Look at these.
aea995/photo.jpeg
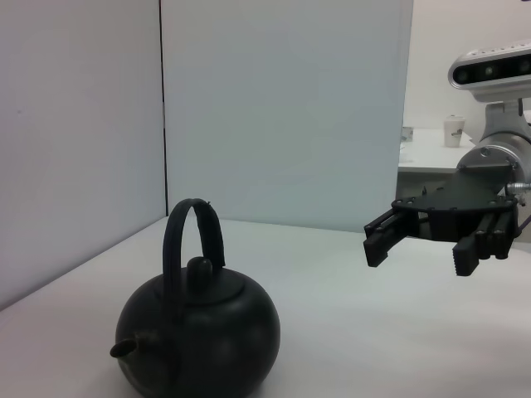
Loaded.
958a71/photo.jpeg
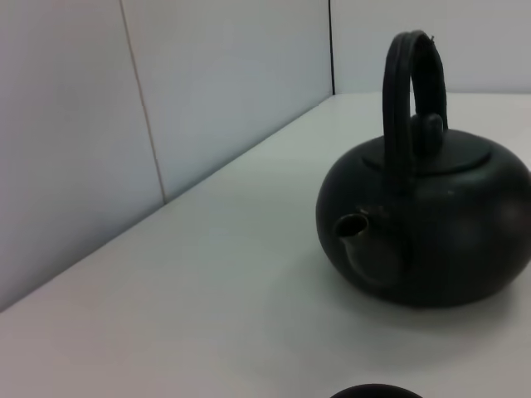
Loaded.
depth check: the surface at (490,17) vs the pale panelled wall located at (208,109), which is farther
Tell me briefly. the surface at (490,17)
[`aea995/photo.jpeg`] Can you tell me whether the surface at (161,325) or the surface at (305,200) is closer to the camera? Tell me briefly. Looks like the surface at (161,325).
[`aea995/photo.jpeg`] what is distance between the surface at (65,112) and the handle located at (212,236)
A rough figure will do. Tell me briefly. 317 mm or so.
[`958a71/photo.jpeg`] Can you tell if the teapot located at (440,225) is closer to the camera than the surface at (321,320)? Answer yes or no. yes
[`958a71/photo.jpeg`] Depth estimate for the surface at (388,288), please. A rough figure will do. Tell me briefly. About 294 mm from the camera.
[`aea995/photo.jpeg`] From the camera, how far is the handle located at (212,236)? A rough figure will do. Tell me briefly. About 434 mm from the camera.
